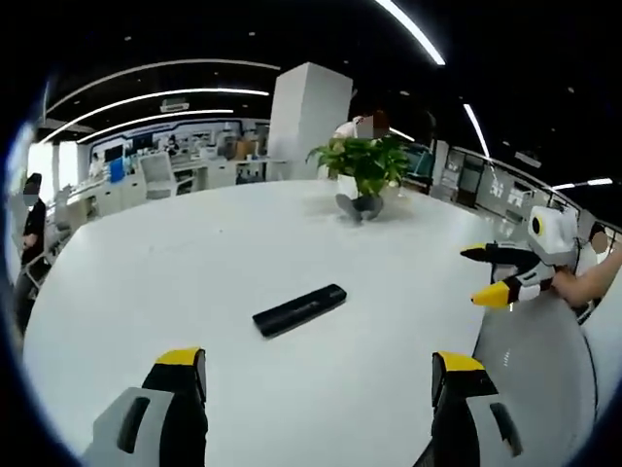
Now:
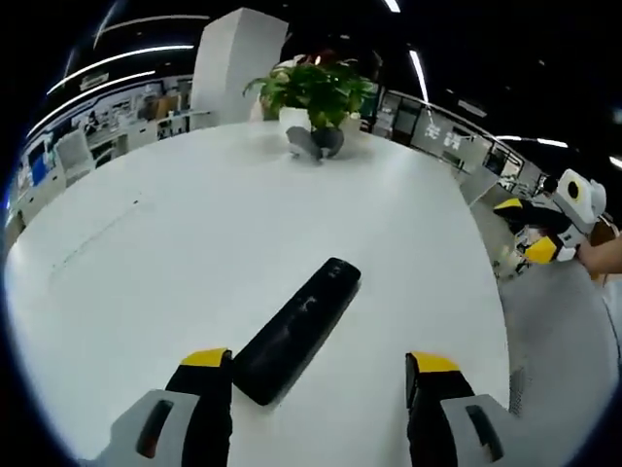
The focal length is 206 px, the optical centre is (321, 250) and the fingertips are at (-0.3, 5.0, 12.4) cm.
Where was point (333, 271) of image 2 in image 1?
[332, 293]
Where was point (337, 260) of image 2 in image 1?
[335, 286]
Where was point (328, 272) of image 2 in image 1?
[329, 293]
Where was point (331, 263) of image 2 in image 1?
[331, 287]
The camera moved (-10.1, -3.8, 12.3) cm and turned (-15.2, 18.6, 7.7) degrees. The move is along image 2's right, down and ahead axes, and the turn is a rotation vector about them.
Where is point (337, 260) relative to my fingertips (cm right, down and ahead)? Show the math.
In image 1: (335, 286)
Lens distortion: small
Corrected for the turn = (335, 286) rotated by (15.2, -18.6, -7.7) degrees = (268, 233)
Disparity in x = 268 - 337 = -69 px
Pixels from centre = 268 - 321 = -53 px
Depth = (focal length * move right - pixels from centre * move ahead) / disparity = (206 * (-10.1) - (-53) * 12.3) / (-69) = (-2080.6 - (-651.9)) / (-69) = -1428.7 / (-69) = 20.7 cm
Right of the camera = (x - centre x) * depth / focal length = (337 - 321) * 20.7 / 206 = 1.6 cm
Down from the camera = (y - centre y) * depth / focal length = (260 - 250) * 20.7 / 206 = 1.0 cm
Offset = (right, down, depth) - fingertips = (1.6, 1.0, 20.7) - (-0.3, 5.0, 12.4) = (1.9, -4.0, 8.3) cm
Would closing now pinch that exact spot? no
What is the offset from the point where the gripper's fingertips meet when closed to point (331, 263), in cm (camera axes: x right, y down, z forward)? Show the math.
In image 1: (331, 287)
Lens distortion: small
Corrected for the turn = (331, 287) rotated by (15.2, -18.6, -7.7) degrees = (264, 235)
Disparity in x = 264 - 331 = -67 px
Pixels from centre = 264 - 321 = -57 px
Depth = (focal length * move right - pixels from centre * move ahead) / disparity = (206 * (-10.1) - (-57) * 12.3) / (-67) = (-2080.6 - (-701.1)) / (-67) = -1379.5 / (-67) = 20.6 cm
Right of the camera = (x - centre x) * depth / focal length = (331 - 321) * 20.6 / 206 = 1.0 cm
Down from the camera = (y - centre y) * depth / focal length = (263 - 250) * 20.6 / 206 = 1.3 cm
Offset = (right, down, depth) - fingertips = (1.0, 1.3, 20.6) - (-0.3, 5.0, 12.4) = (1.3, -3.7, 8.2) cm
Would closing now pinch that exact spot? no
